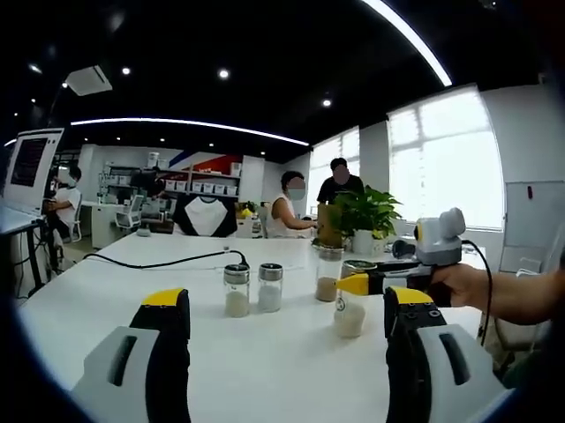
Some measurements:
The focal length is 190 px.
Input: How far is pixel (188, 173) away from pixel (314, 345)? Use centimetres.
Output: 510 centimeters
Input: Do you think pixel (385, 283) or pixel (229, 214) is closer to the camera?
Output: pixel (385, 283)
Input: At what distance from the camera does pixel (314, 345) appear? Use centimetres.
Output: 22 centimeters
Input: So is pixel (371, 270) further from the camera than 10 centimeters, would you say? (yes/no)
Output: yes
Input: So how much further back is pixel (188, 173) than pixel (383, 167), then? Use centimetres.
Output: 188 centimeters
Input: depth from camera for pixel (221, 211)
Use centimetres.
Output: 128 centimeters
